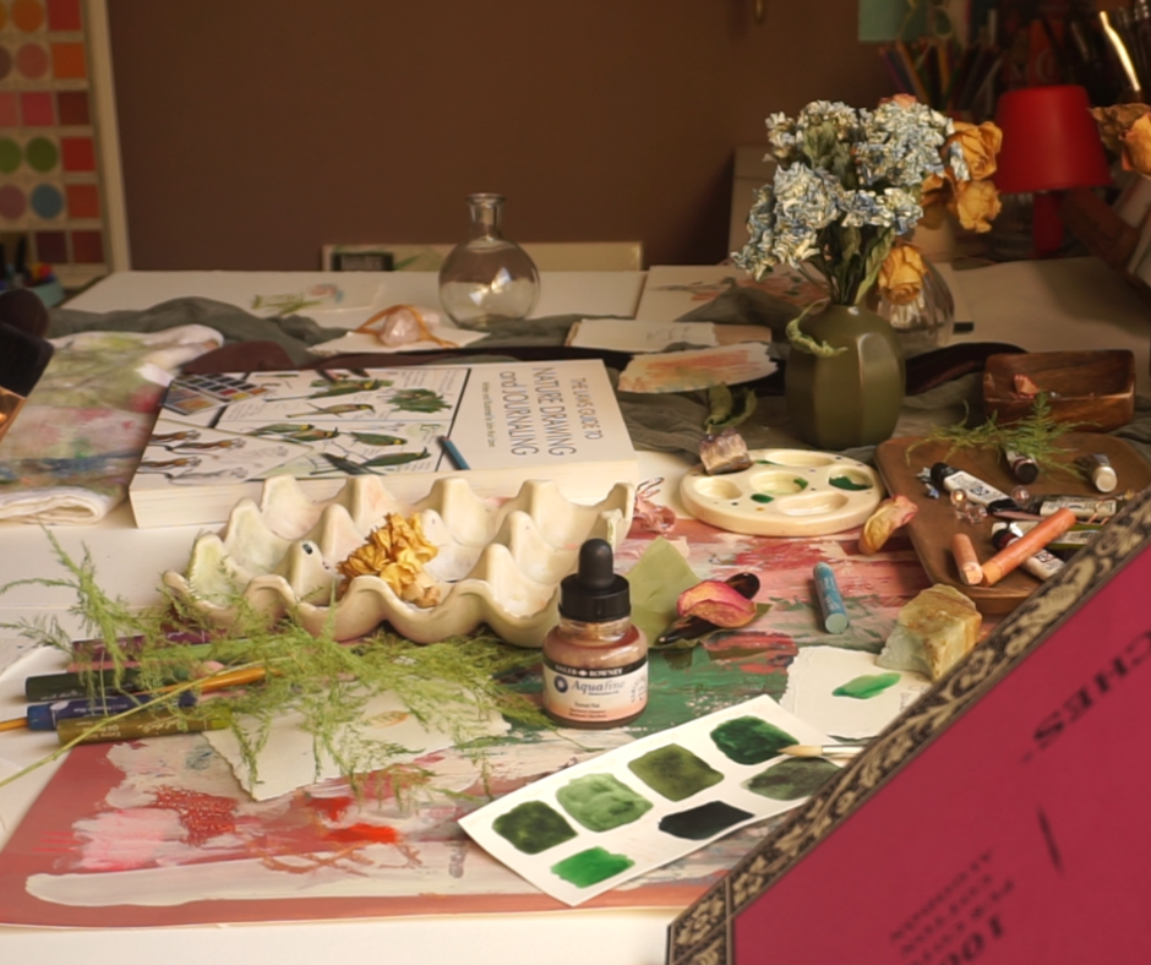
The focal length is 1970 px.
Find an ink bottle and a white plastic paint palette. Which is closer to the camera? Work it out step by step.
Ink bottle: at (595, 647), depth ≈ 80.3 cm
White plastic paint palette: at (785, 494), depth ≈ 103.0 cm
Compare the depths: 80.3 < 103.0
Closer: ink bottle
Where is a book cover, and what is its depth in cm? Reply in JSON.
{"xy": [380, 434], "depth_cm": 110.1}
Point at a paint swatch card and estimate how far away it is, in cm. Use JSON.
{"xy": [650, 800], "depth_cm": 76.7}
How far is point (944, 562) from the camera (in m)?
0.927
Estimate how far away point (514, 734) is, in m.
0.812
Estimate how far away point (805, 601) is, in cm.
92.0
